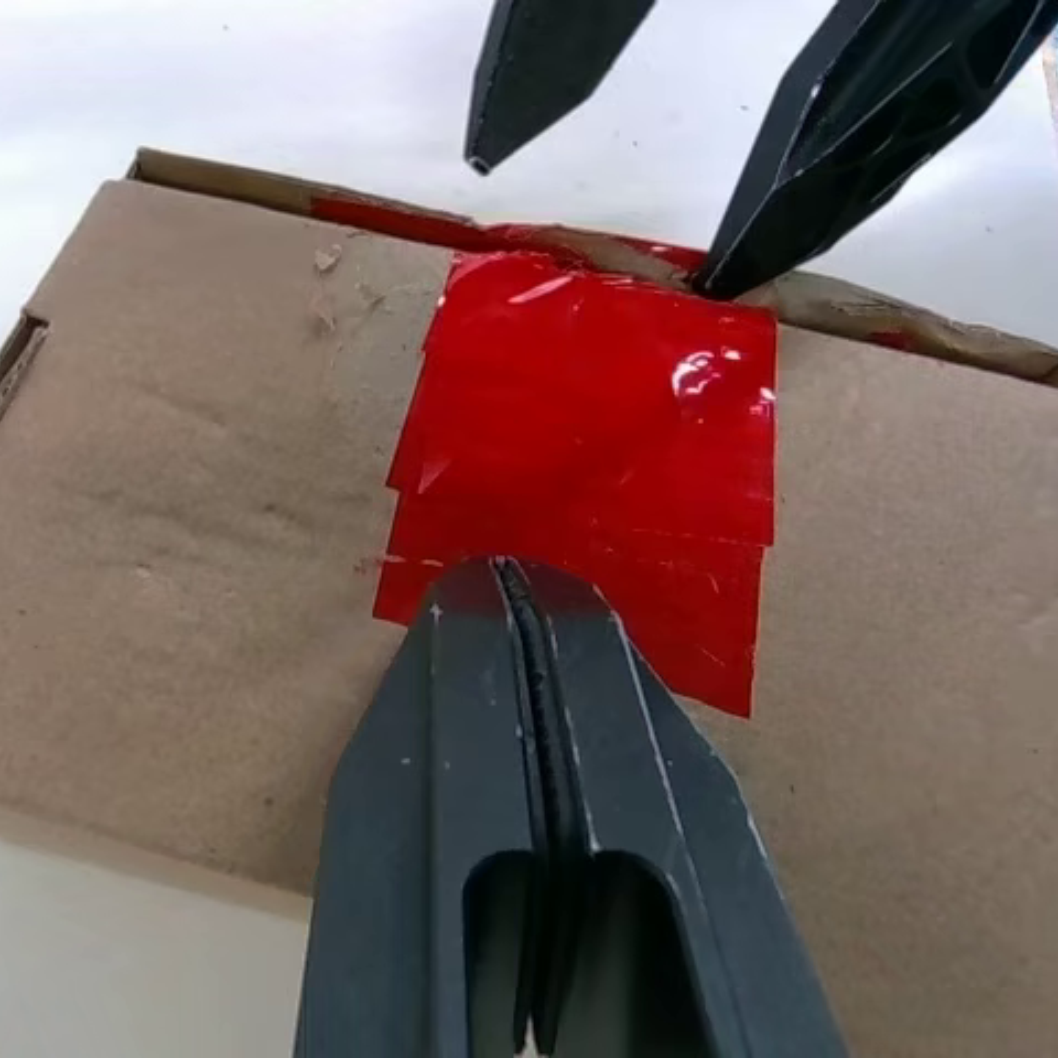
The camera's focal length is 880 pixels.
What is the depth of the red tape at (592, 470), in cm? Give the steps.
Real size ~ 4.9 cm
Edge pixels: (406, 420), (775, 519)
Size in pixels = sqrt((775 - 406)**2 + (519 - 420)**2) = 382 px
Depth = focal length * real size / size in pixels = 880 * 4.9 / 382 = 11.3 cm
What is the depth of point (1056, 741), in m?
0.096
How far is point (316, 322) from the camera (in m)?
0.124
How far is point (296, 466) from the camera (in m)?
0.113
